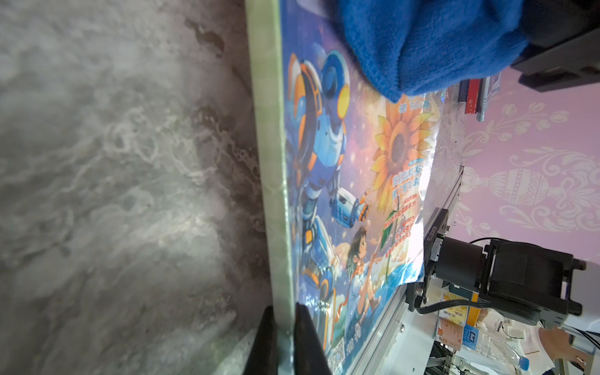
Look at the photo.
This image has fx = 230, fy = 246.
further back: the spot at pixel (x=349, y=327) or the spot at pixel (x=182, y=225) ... the spot at pixel (x=349, y=327)
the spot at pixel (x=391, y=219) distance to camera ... 19 cm
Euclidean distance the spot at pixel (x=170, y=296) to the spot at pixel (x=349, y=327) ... 14 cm
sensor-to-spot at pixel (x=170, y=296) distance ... 7 cm
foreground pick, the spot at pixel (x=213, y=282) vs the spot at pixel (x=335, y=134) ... the spot at pixel (x=213, y=282)
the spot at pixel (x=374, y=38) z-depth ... 10 cm
